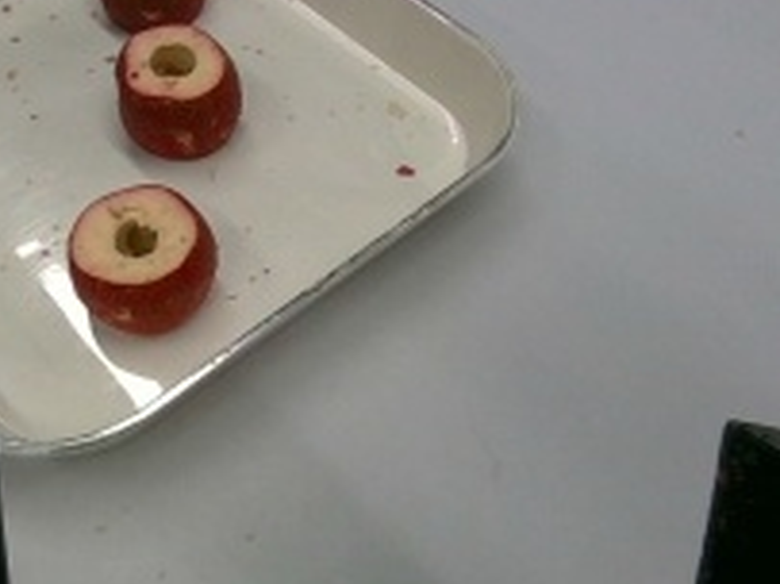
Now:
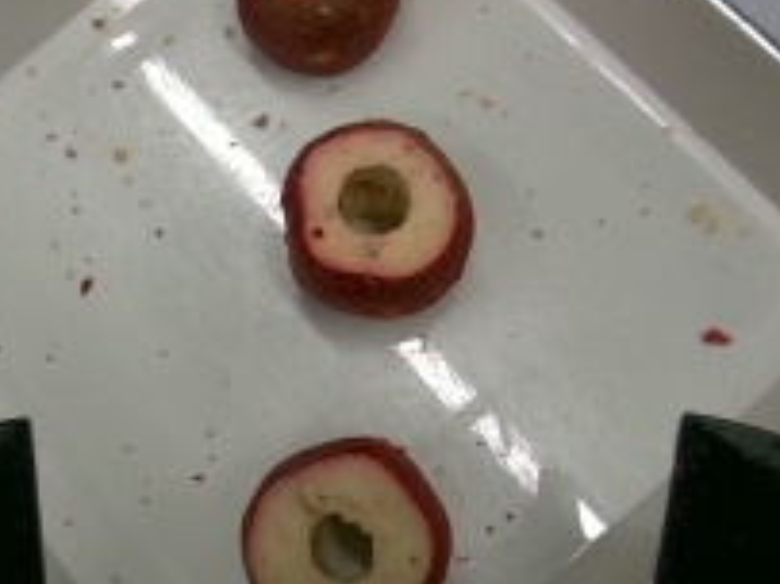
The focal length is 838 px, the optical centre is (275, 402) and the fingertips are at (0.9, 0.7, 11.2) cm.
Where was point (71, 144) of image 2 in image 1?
out of view
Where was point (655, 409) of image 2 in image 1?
[366, 210]
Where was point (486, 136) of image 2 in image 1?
[257, 68]
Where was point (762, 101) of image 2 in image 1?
[420, 35]
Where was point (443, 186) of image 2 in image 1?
[216, 53]
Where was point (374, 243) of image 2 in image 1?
[171, 81]
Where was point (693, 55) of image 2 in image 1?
[381, 17]
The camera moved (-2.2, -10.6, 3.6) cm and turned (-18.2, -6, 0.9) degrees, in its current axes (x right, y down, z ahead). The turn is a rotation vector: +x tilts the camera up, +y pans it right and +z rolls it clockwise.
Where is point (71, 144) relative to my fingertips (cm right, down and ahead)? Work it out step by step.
In image 1: out of view, so can't triangulate
Estimated depth ≈ 15.5 cm
Right of the camera = (x − centre x) × depth ÷ focal length = (71 − 275) × 15.5 ÷ 838 = -3.8 cm
Down from the camera = (y − centre y) × depth ÷ focal length = (144 − 402) × 15.5 ÷ 838 = -4.8 cm
Offset = (right, down, depth) − fingertips = (-3.8, -4.8, 15.5) − (0.9, 0.7, 11.2) = (-4.7, -5.5, 4.3) cm
Would the fingertips close on that exact spot? no
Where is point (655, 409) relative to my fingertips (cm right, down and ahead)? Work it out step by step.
In image 1: (366, 210)
Lens distortion: small
Corrected for the turn = (366, 210) rotated by (18.2, 6, -0.9) degrees = (470, -113)
Shift in y = -113 − 409 = -522 px
Pixels from centre = -113 − 402 = -515 px
Depth = (focal length × move down − pixels from centre × move ahead) ÷ shift = (838 × (-10.6) − (-515) × 3.6) ÷ (-522) = (-8882.8 − (-1854)) ÷ (-522) = -7028.8 ÷ (-522) = 13.5 cm
Right of the camera = (x − centre x) × depth ÷ focal length = (655 − 275) × 13.5 ÷ 838 = 6.1 cm
Down from the camera = (y − centre y) × depth ÷ focal length = (409 − 402) × 13.5 ÷ 838 = 0.1 cm
Offset = (right, down, depth) − fingertips = (6.1, 0.1, 13.5) − (0.9, 0.7, 11.2) = (5.2, -0.6, 2.3) cm
Would the fingertips close on that exact spot? no
